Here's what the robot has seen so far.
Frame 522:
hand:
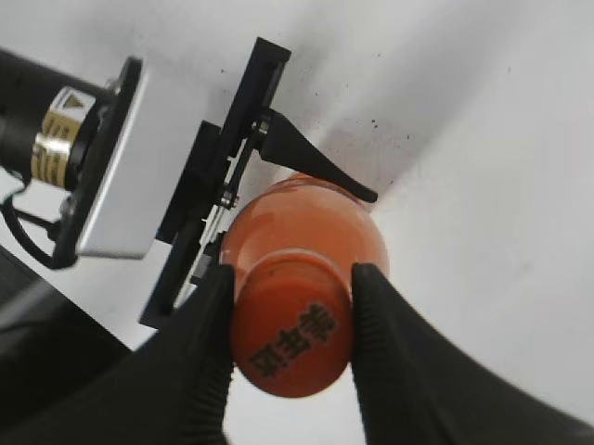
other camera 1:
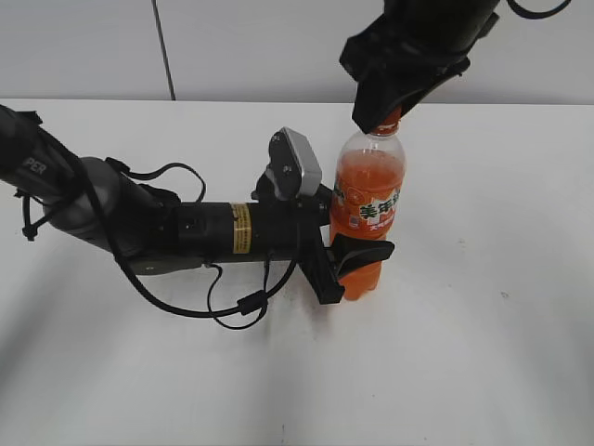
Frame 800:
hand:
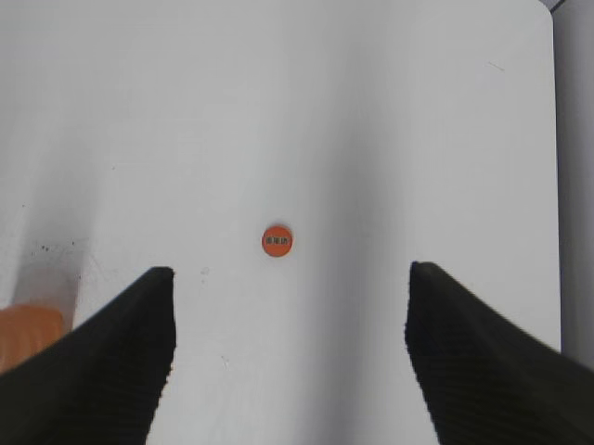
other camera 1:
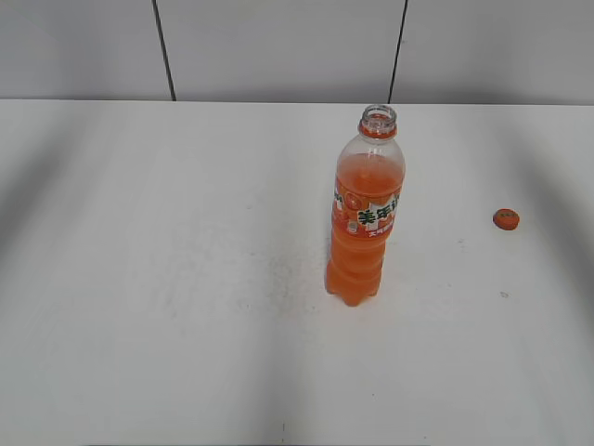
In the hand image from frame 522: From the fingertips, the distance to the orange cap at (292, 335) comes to 19mm.
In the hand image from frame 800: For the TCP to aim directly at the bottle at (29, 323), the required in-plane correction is 212mm to the left and 169mm down.
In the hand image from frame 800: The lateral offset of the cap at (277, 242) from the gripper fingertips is 12mm to the left.
